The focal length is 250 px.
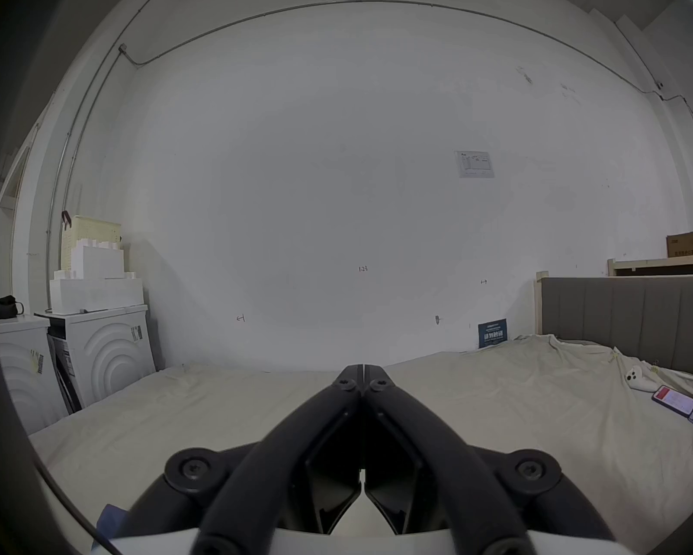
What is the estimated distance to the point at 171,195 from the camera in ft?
3.902

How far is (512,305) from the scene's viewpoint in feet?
3.639

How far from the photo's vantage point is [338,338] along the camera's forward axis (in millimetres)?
1151

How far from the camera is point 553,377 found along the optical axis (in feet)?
1.897

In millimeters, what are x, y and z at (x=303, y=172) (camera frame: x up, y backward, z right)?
(525, -1149, -221)

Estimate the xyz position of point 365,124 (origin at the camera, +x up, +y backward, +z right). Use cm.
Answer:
(80.9, -113.2, 9.1)

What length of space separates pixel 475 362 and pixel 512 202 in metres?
0.882

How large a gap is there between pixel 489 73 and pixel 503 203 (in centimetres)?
101.4

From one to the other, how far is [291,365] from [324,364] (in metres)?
0.166

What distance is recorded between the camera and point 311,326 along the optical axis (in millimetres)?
1157

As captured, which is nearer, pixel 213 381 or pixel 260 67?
pixel 213 381

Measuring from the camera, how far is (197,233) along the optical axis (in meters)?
1.184

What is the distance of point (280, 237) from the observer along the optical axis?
1.160 metres

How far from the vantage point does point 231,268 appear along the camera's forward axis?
1.177 m

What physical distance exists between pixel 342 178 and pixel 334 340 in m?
0.787

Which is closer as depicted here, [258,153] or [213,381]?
[213,381]

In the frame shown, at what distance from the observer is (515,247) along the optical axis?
1.106m

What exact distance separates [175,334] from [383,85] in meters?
1.900

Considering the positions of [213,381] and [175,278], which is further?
[175,278]

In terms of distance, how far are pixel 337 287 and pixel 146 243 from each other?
1247 mm

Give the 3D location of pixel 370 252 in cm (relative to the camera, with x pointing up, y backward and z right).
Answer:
(11.7, -114.3, 11.5)
